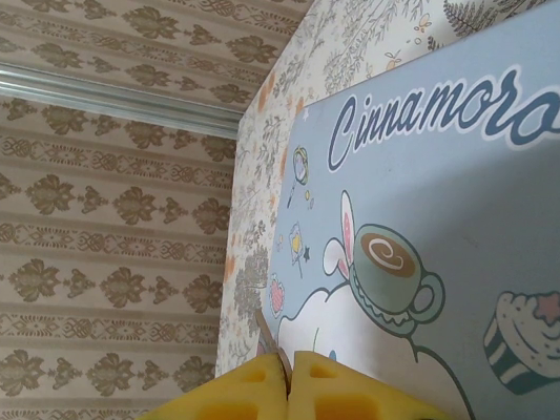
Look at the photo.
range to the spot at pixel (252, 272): 50 cm.
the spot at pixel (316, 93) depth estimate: 37 cm.
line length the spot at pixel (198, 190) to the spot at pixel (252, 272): 31 cm.
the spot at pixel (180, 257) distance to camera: 73 cm.
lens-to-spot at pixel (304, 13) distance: 50 cm.
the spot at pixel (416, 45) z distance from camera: 23 cm.
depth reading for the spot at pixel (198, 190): 76 cm.
